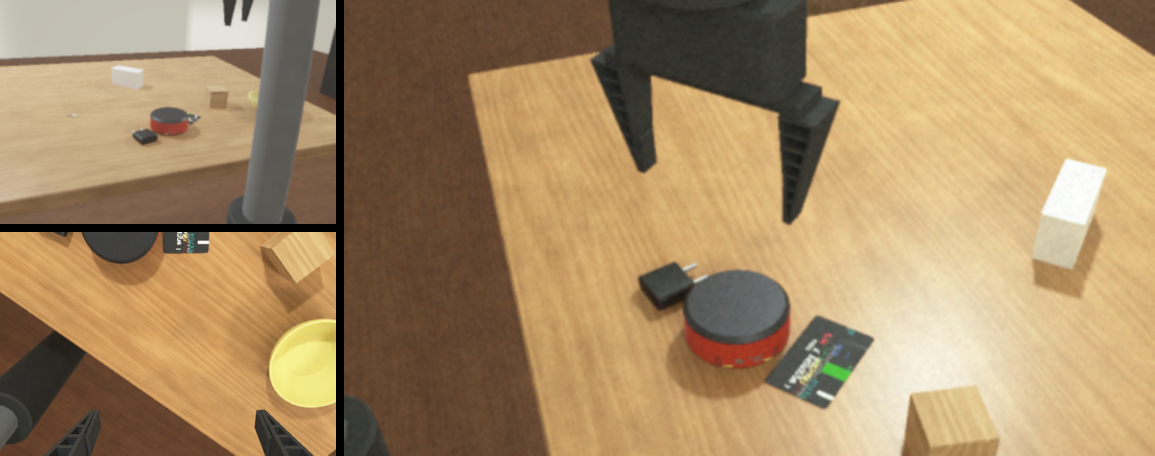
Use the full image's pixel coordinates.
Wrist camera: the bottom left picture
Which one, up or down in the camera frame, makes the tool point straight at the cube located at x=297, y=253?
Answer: up
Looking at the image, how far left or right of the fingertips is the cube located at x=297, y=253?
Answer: 124mm right
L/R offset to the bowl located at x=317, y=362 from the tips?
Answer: 188mm right
